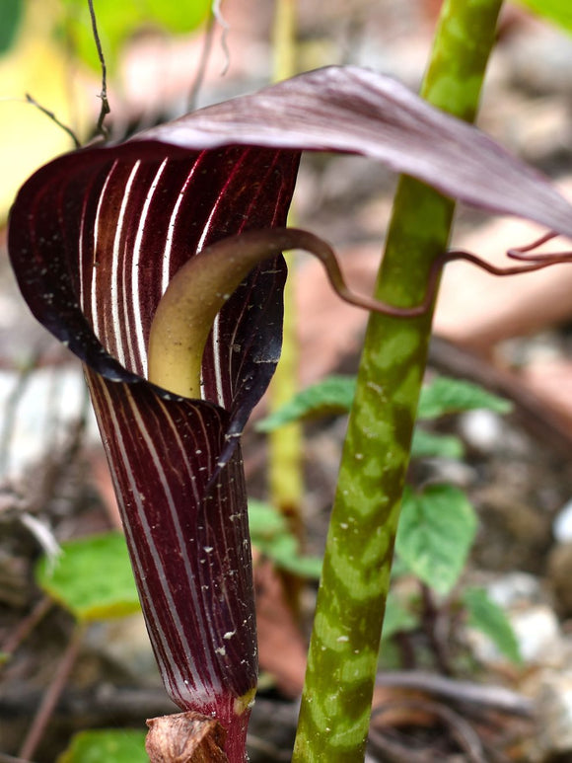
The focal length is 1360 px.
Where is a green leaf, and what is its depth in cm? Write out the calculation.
Pixel: (436, 534)
Opposite edges: (436, 485), (436, 591)
Size in the image = 591 − 485 = 106 px
Real size ≈ 3.2 cm
Distance from the camera = focal length × real size ÷ size in the image = 1360 × 3.2 ÷ 106 = 41.1 cm
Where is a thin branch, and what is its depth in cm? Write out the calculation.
Pixel: (459, 690)
Opposite edges: (380, 674), (532, 706)
Size in the image = √((532 − 380)² + (706 − 674)²) = 155 px
Real size ≈ 5.2 cm
Distance from the camera = focal length × real size ÷ size in the image = 1360 × 5.2 ÷ 155 = 45.6 cm
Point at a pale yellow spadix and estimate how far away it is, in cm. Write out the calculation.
Pixel: (212, 295)
Opposite edges: (149, 348), (319, 238)
Size in the image = √((319 − 149)² + (348 − 238)²) = 202 px
Real size ≈ 3.7 cm
Distance from the camera = focal length × real size ÷ size in the image = 1360 × 3.7 ÷ 202 = 24.9 cm
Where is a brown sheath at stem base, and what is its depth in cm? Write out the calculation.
Pixel: (185, 739)
Opposite edges: (147, 737), (224, 741)
Size in the image = √((224 − 147)² + (741 − 737)²) = 77 px
Real size ≈ 1.5 cm
Distance from the camera = focal length × real size ÷ size in the image = 1360 × 1.5 ÷ 77 = 26.5 cm
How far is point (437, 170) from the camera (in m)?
0.20
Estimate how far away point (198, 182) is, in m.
0.26
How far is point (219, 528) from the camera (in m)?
0.27
